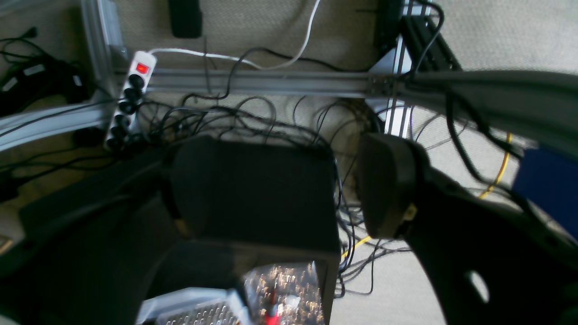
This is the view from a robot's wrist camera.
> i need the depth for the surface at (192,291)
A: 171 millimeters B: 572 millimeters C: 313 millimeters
C: 313 millimeters
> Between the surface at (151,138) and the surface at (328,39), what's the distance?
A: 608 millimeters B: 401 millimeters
A: 608 millimeters
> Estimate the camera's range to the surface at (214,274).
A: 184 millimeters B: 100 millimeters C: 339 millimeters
C: 339 millimeters
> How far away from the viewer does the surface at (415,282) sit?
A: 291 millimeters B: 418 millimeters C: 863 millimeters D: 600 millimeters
C: 863 millimeters
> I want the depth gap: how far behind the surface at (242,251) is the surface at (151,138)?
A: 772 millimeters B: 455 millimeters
B: 455 millimeters
